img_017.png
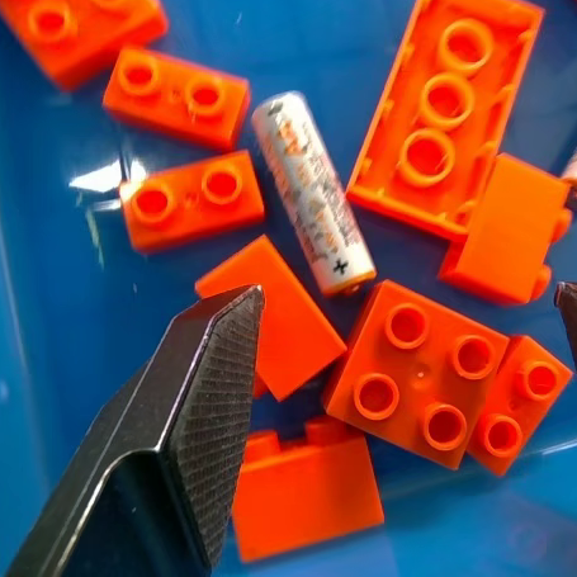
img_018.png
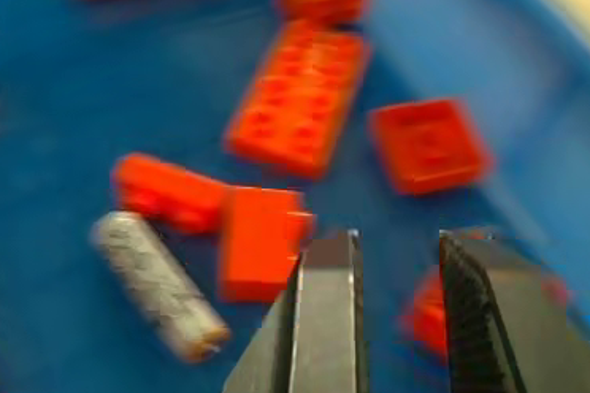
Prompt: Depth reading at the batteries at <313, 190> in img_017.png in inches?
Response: ~4.8 inches

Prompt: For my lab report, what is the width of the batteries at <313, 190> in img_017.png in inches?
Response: ~0.6 inches

